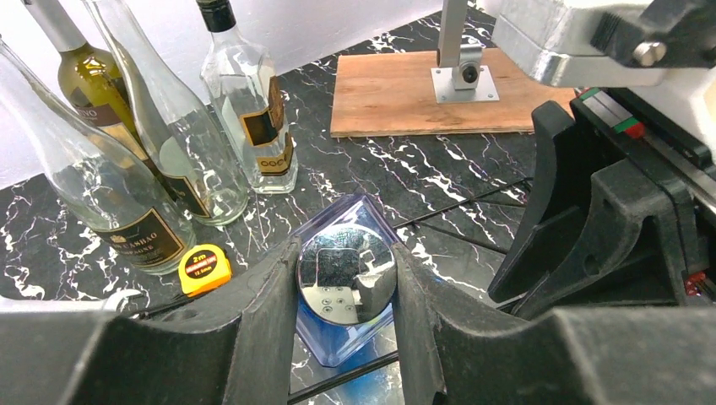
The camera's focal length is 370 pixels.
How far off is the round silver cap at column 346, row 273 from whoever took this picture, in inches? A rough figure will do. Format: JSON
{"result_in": 5}
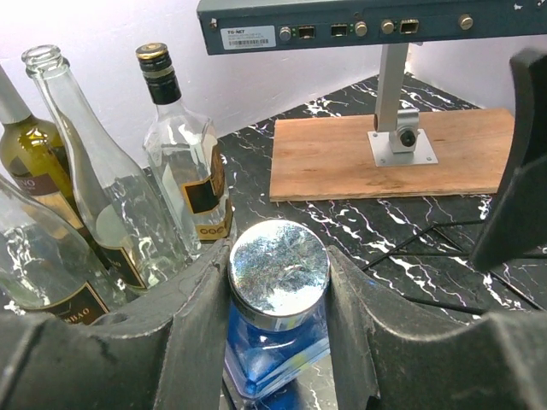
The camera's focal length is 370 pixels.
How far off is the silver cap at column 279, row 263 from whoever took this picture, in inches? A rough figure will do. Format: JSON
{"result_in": 5}
